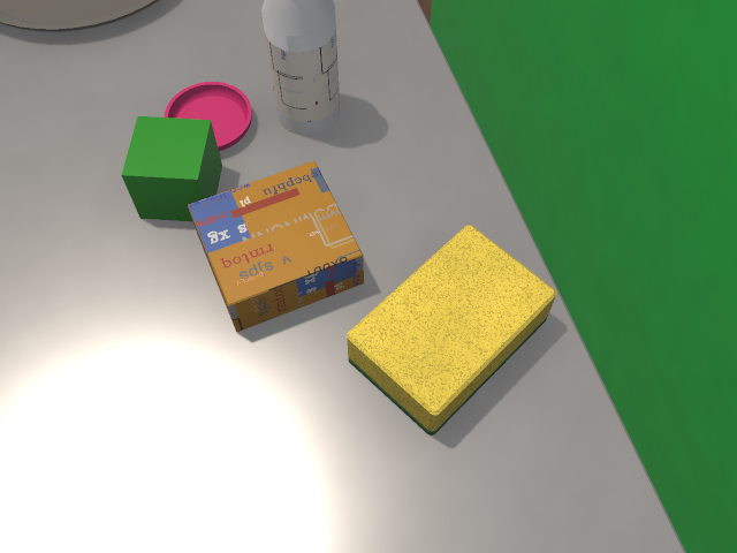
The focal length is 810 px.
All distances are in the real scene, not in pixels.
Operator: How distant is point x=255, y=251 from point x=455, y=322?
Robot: 13.1 cm
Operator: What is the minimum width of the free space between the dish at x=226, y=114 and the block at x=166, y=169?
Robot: 0.5 cm
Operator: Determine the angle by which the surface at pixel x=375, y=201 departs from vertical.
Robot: 90 deg
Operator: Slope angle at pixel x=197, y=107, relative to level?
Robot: 0 deg
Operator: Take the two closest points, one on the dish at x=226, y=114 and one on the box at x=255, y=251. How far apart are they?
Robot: 5.7 cm
